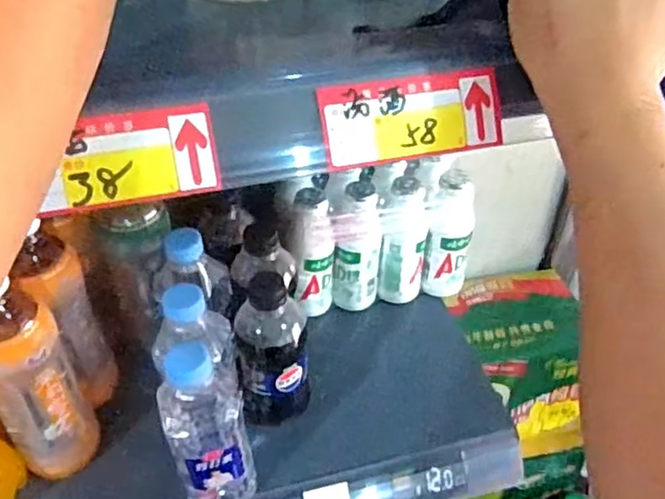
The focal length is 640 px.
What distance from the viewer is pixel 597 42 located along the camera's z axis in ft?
0.831

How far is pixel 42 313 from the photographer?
468 mm

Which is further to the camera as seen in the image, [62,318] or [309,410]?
[309,410]

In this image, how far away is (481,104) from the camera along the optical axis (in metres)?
0.310

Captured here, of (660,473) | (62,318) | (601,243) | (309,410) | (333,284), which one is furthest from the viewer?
(333,284)

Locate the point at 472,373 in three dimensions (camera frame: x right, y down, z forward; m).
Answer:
(0.140, 0.124, 0.635)

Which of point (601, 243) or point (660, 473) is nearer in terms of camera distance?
point (660, 473)

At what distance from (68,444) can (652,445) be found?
1.480 feet

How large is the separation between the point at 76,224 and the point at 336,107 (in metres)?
0.346

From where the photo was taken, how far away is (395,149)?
0.986 ft

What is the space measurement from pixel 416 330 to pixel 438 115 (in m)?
0.402

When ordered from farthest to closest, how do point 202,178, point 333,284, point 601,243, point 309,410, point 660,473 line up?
point 333,284 > point 309,410 > point 202,178 > point 601,243 > point 660,473

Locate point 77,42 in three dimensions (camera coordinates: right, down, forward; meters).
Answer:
(-0.091, -0.074, 0.226)

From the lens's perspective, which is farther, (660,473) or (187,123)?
(187,123)

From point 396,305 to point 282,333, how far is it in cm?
21.7

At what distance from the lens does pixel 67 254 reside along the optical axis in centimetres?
50.8

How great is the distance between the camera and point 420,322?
2.251 feet

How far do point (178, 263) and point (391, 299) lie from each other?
0.839 ft

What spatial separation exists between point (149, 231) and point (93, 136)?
0.971ft

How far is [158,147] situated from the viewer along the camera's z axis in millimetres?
276

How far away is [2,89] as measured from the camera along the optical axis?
0.619ft

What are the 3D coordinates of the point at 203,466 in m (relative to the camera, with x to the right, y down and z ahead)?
(-0.097, 0.163, 0.479)

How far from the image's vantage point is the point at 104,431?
580mm
